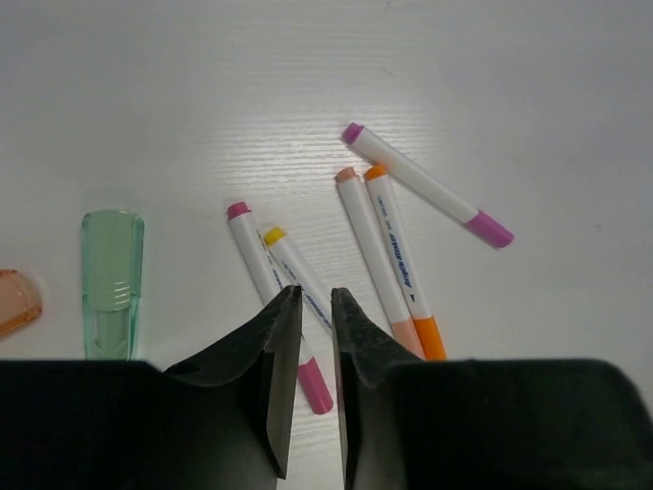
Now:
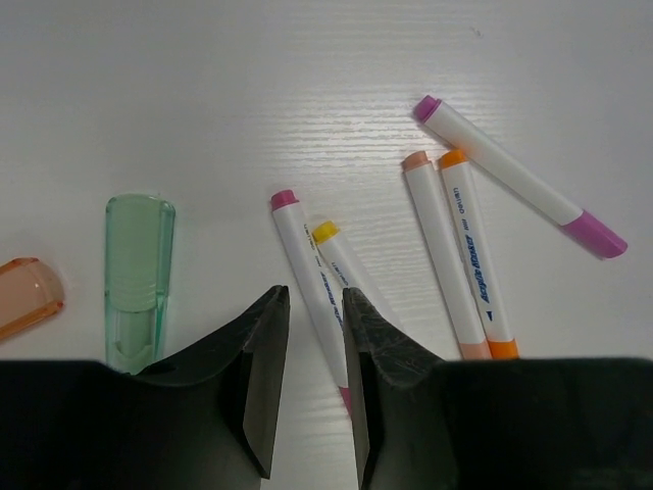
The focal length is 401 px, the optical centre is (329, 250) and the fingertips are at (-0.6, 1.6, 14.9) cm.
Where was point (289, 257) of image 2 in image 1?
[245, 259]
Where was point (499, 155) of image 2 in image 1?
[412, 169]
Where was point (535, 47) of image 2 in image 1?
[435, 84]
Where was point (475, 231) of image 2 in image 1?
[397, 230]
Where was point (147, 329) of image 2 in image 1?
[122, 326]
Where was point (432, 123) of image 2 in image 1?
[357, 144]
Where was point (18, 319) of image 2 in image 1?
[1, 324]
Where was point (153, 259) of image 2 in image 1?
[127, 265]
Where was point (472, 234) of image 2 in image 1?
[395, 232]
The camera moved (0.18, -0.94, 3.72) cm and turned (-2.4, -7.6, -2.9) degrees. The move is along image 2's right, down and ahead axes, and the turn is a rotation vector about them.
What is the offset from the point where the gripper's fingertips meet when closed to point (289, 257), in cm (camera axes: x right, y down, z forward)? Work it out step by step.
In image 1: (245, 259)
Lens distortion: small
Without the rotation = (245, 259) rotated by (2.4, 7.6, 2.9) degrees = (299, 239)
Shift in y = 239 - 257 = -18 px
Pixels from centre = 239 - 250 = -11 px
Depth = (focal length * move down - pixels from centre * move ahead) / shift = (401 * (-0.94) - (-11) * 3.72) / (-18) = (-376.94 - (-40.92)) / (-18) = -336.02 / (-18) = 18.7 cm
Right of the camera = (x - centre x) * depth / focal length = (289 - 329) * 18.7 / 401 = -1.9 cm
Down from the camera = (y - centre y) * depth / focal length = (257 - 250) * 18.7 / 401 = 0.3 cm
Offset = (right, down, depth) - fingertips = (-1.9, 0.3, 18.7) - (-0.6, 1.6, 14.9) = (-1.3, -1.3, 3.8) cm
Between the fingers? no
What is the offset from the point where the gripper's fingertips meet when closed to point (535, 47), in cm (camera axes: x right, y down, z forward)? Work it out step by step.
In image 1: (435, 84)
Lens distortion: small
Without the rotation = (435, 84) rotated by (2.4, 7.6, 2.9) degrees = (506, 63)
Shift in x = 506 - 535 = -29 px
Pixels from centre = 506 - 329 = 177 px
Depth = (focal length * move right - pixels from centre * move ahead) / shift = (401 * 0.18 - 177 * 3.72) / (-29) = (72.18 - 658.44) / (-29) = -586.26 / (-29) = 20.2 cm
Right of the camera ~ 10.5 cm
Down from the camera ~ -10.4 cm
Offset = (right, down, depth) - fingertips = (10.5, -10.4, 20.2) - (-0.6, 1.6, 14.9) = (11.1, -12.0, 5.3) cm
Between the fingers? no
